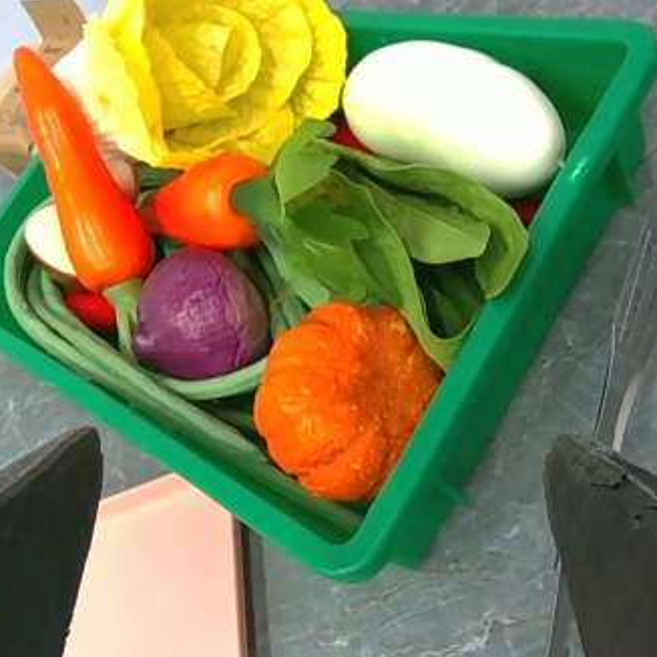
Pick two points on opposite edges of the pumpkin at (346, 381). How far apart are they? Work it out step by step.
Actual size: about 7.4 cm
Edges: (295, 474), (388, 308)
Apparent size = sqrt((388 - 295)^2 + (474 - 308)^2) = 190 px
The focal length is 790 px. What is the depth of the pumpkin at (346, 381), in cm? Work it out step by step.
Distance = focal length * actual size / apparent size = 790 * 7.4 / 190 = 30.8 cm
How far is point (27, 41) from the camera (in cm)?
70.2
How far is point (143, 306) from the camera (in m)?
0.382
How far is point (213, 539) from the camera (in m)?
0.377
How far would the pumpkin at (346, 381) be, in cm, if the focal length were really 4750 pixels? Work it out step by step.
Distance = focal length * actual size / apparent size = 4750 * 7.4 / 190 = 185.0 cm
